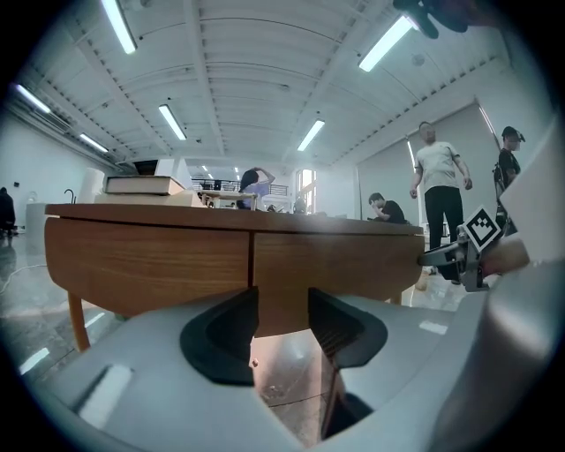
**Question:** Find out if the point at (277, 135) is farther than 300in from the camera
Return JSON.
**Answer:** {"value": false}

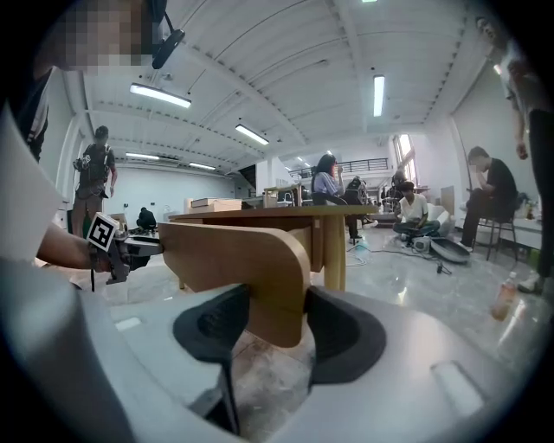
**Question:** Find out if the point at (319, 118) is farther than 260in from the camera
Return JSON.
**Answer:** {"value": false}

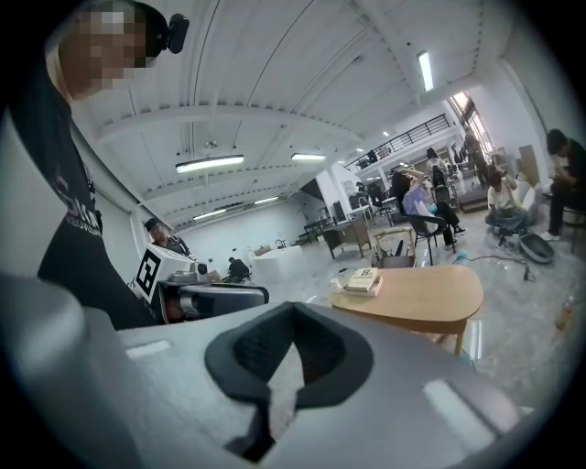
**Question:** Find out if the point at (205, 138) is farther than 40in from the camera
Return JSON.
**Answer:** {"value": true}

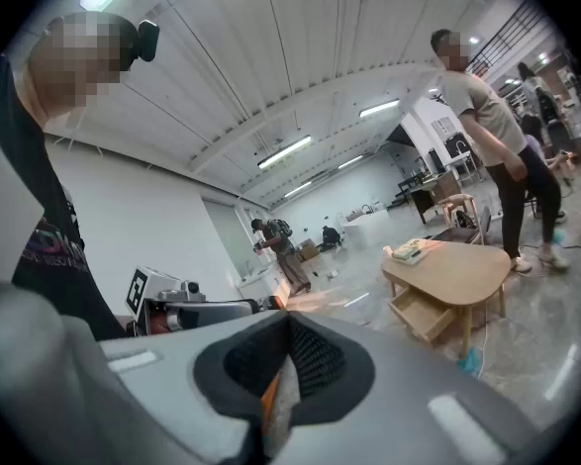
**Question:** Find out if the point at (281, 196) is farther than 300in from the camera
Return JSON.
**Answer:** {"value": false}

